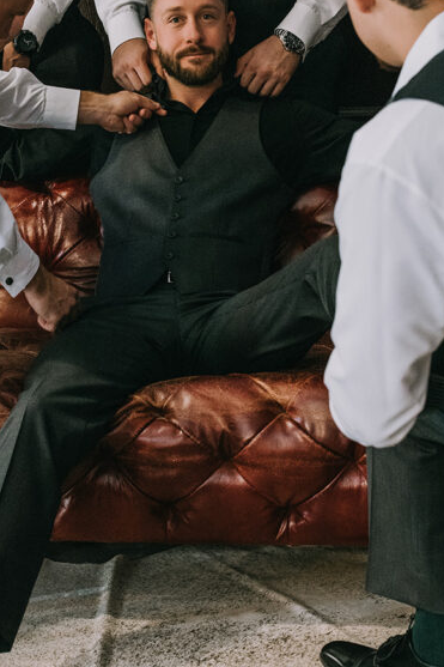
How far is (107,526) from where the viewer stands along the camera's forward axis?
217 centimetres

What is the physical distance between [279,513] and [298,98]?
3.63 feet

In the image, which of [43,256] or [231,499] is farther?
[43,256]

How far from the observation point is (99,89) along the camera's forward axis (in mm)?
3285

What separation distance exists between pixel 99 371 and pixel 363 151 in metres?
0.87

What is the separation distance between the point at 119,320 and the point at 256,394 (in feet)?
1.18

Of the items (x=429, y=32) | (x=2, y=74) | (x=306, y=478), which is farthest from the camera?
(x=2, y=74)

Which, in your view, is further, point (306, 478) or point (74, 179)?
point (74, 179)

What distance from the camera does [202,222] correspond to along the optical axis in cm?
251

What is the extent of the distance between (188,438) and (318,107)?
1.10 meters

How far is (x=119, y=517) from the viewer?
2165mm

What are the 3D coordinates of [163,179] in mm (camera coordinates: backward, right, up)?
(-2552, -127, 334)

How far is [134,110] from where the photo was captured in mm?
2589

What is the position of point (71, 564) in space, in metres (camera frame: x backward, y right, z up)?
(-2.44, -0.31, -0.46)

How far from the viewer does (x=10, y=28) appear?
230cm

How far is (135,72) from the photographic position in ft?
8.83

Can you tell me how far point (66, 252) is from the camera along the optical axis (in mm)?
2785

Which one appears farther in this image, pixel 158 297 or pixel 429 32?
pixel 158 297

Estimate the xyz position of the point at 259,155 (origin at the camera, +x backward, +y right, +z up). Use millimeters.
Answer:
(-2559, 81, 387)

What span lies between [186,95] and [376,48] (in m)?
1.13

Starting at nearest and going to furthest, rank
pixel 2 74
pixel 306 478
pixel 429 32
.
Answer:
pixel 429 32
pixel 306 478
pixel 2 74

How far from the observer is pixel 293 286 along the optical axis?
222 cm

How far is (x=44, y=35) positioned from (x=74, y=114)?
412 mm
